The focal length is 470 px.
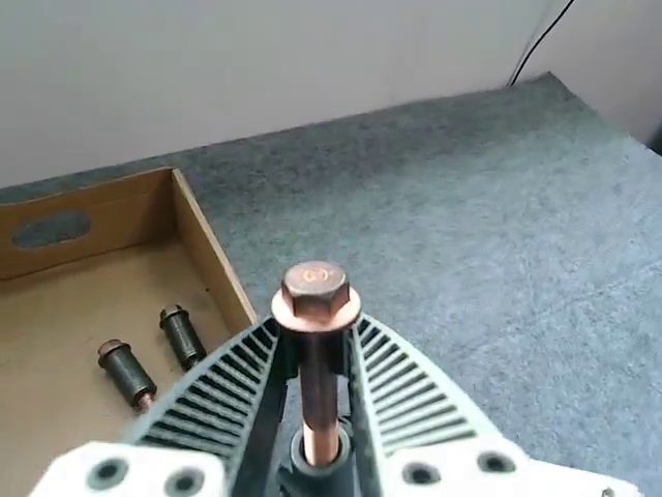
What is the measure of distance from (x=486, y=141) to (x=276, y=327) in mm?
446

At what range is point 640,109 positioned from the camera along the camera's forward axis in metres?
0.804

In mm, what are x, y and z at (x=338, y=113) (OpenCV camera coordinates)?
(16, -141, 512)

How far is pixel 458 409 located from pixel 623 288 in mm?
384

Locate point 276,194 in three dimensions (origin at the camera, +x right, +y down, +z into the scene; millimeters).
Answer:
(-40, -41, 397)

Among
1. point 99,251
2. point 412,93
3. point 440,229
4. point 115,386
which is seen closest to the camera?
point 115,386

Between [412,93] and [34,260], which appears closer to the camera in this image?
[34,260]

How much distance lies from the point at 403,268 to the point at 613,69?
21.44 inches

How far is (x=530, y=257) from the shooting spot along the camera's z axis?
0.399 m

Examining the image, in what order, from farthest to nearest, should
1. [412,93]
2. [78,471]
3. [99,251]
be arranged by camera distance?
[412,93]
[99,251]
[78,471]

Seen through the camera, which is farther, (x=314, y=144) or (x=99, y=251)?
(x=314, y=144)

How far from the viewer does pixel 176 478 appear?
2.71 inches

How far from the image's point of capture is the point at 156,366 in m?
0.281

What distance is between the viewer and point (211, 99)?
43.9cm

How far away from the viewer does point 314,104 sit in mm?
491

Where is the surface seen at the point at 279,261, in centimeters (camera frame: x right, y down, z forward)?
(-3.3, 1.4, 35.3)

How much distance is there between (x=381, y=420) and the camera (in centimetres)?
8.3

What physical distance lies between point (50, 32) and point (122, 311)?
20.4 cm

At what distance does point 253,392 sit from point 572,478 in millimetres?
58

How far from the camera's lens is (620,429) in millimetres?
308

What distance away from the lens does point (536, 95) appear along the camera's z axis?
579 millimetres

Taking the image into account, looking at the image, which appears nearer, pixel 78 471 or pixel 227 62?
pixel 78 471

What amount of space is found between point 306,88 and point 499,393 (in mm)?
333
